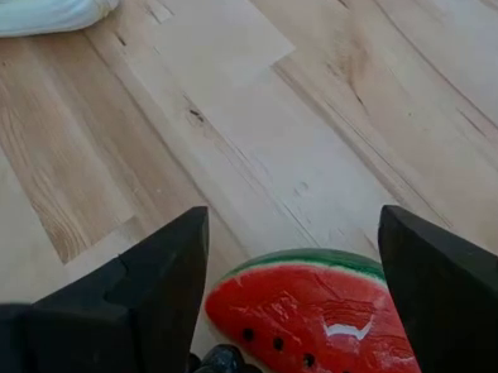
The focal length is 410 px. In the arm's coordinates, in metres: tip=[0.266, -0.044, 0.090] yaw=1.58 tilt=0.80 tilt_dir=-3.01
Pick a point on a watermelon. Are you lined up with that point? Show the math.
Watermelon: at (301, 307)
Where the gripper would land if lowered straight down: (304, 265)
Offset right in the image: about -0.002 m
Offset up in the image: about -0.016 m
Image right, in the arm's axes = (cos(yaw), sin(yaw)) = (cos(1.58), sin(1.58)) = (-0.009, 1.000)
Image up, in the arm's axes = (-sin(yaw), cos(yaw)) = (-1.000, -0.009)
Move = offset right * image right + offset up * image up = -0.002 * (-0.009, 1.000) + (-0.016) * (-1.000, -0.009) = (0.016, -0.002) m
Goal = tip + move = (0.266, -0.044) + (0.016, -0.002) = (0.282, -0.046) m
Length of the move = sqrt(0.016^2 + (-0.002)^2) = 0.016 m
Lined up (within 0.02 m)? 0.016 < 0.02, so yes
